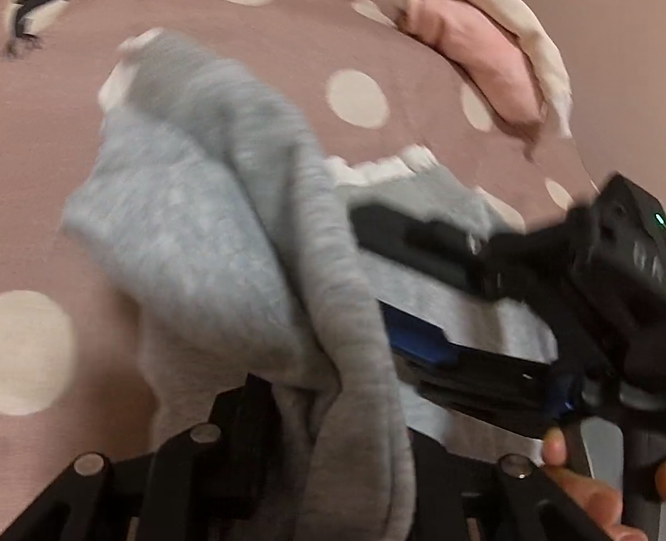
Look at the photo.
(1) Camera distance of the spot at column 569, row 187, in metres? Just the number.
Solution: 0.489
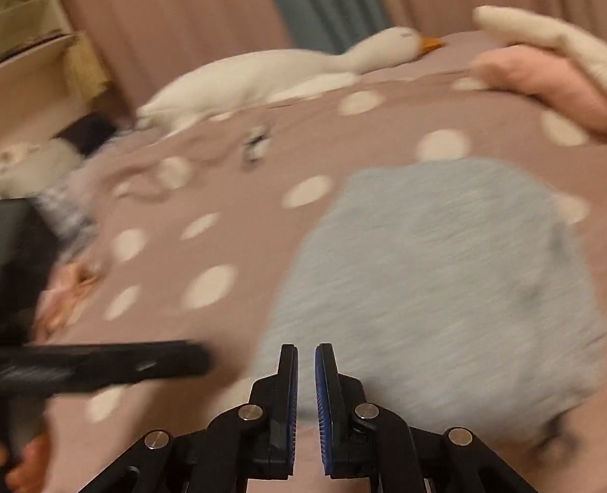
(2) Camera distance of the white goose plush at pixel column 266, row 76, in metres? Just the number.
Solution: 0.607
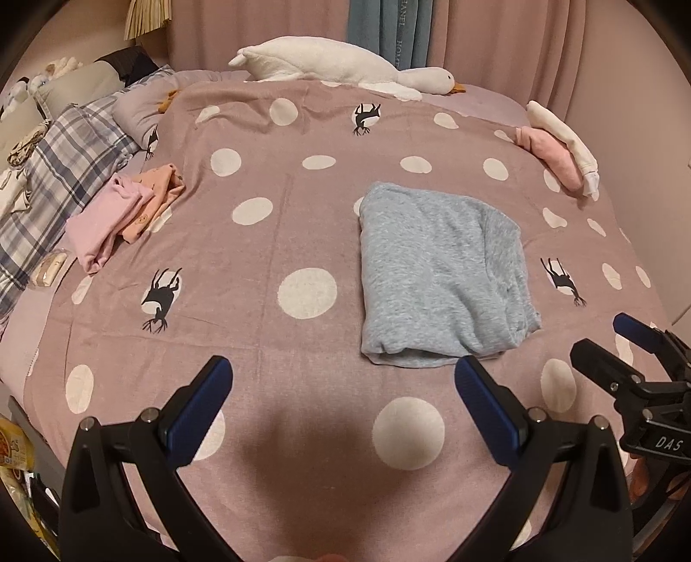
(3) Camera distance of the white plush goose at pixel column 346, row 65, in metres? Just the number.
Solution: 0.535
